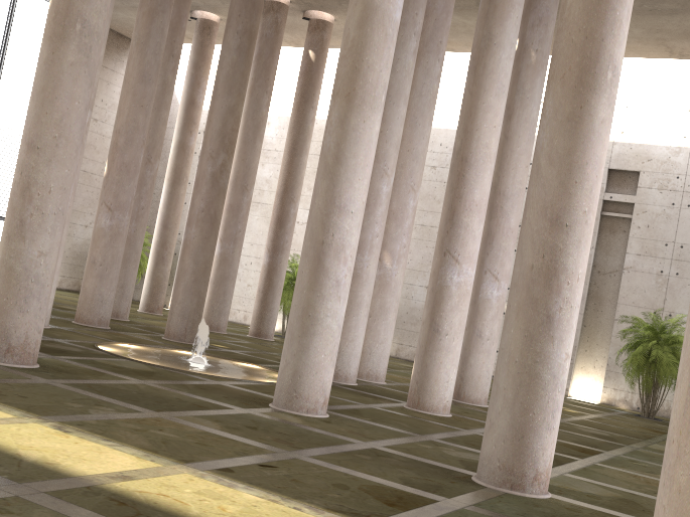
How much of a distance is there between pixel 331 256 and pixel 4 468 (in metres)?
6.67

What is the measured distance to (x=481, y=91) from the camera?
16.1 metres

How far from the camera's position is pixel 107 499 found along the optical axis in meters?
6.40

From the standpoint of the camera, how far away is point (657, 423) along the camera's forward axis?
23790mm

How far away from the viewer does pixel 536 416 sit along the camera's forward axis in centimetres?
972

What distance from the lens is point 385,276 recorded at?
20070mm

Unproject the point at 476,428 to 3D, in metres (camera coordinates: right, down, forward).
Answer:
(2.20, 2.85, 14.96)

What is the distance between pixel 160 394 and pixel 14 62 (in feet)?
77.5

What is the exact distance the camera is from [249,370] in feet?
57.2

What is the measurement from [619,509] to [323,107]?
25.6 m

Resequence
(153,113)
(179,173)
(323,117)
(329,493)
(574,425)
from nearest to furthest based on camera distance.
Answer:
1. (329,493)
2. (574,425)
3. (153,113)
4. (179,173)
5. (323,117)

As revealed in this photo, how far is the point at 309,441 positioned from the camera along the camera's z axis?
1056 cm

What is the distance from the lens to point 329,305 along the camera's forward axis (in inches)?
502

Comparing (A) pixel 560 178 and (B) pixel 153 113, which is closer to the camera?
(A) pixel 560 178

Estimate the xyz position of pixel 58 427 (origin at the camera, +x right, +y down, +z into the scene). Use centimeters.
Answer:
(-275, 163, 856)

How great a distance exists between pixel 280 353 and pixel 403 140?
674 cm

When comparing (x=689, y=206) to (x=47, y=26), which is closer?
(x=47, y=26)

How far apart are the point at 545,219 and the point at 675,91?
20.3m

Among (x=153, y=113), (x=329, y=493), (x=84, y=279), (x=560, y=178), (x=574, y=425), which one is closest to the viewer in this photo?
(x=329, y=493)

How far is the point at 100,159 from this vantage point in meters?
35.7

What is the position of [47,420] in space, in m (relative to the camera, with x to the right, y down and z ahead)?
(-2.93, 1.61, 8.79)

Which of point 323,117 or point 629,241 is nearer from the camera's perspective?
point 629,241

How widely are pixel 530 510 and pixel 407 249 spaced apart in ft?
38.3
